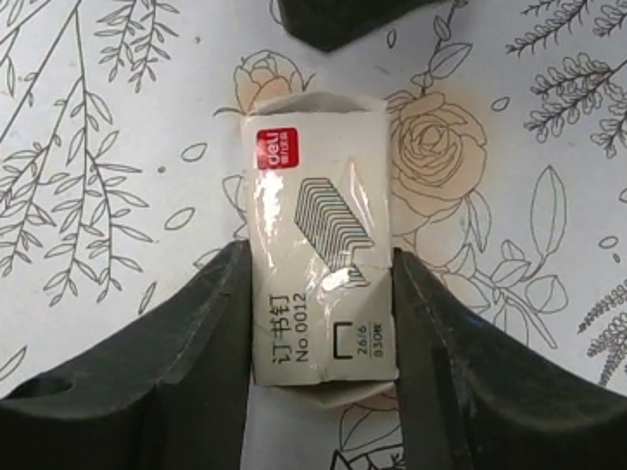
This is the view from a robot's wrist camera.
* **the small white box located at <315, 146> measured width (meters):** 0.03
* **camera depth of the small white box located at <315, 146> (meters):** 0.14
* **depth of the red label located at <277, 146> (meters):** 0.14
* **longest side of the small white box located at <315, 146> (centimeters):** 6
